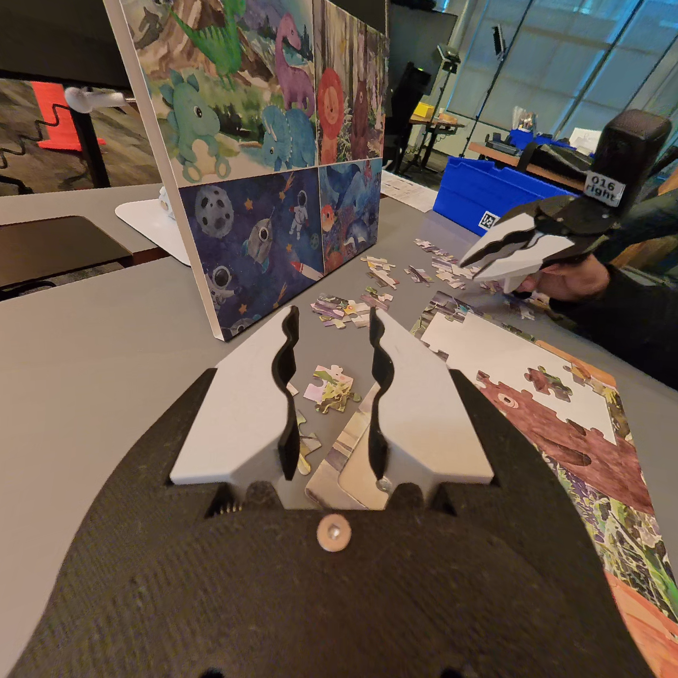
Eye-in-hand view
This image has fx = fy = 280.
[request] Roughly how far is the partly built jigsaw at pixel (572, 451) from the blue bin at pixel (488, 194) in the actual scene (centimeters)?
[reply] 48.9
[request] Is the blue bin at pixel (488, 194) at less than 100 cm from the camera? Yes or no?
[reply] Yes.
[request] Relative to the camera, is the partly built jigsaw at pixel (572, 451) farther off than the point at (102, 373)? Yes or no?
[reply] Yes.
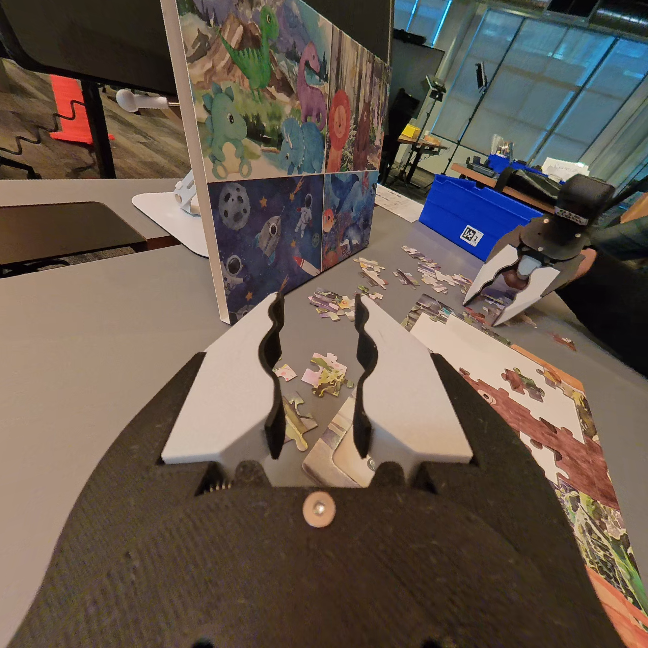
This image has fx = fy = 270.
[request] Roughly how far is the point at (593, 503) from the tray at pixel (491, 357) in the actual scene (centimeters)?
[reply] 14.6
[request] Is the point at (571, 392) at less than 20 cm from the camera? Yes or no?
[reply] No.
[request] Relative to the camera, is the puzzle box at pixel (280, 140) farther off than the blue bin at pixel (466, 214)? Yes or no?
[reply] No.
